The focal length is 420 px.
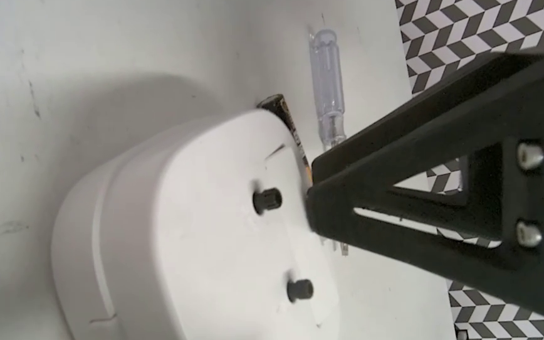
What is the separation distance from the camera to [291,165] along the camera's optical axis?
15.3cm

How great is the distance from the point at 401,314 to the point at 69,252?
35.9 centimetres

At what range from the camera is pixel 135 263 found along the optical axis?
9.0cm

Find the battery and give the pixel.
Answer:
[277, 106]

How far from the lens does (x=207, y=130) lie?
114mm

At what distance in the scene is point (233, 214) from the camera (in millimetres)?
117

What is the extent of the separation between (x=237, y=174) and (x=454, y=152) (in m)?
0.06

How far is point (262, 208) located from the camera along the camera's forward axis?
12.9 cm

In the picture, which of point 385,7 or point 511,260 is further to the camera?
point 385,7

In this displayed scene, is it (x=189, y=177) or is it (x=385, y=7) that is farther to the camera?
(x=385, y=7)

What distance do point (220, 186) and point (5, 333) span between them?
62mm

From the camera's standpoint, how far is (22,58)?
4.06 inches

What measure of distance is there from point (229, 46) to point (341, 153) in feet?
0.25

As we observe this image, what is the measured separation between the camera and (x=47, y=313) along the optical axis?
96 mm

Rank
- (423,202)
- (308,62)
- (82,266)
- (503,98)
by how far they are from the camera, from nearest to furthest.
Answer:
(82,266), (503,98), (423,202), (308,62)

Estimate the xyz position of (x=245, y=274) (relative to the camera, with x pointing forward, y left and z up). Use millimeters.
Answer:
(117, 8, -28)

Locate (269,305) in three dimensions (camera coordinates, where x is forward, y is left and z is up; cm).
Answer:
(12.5, 0.1, -3.9)

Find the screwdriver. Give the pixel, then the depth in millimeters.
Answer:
[325, 84], 285 millimeters

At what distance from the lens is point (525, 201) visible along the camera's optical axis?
13.1 centimetres
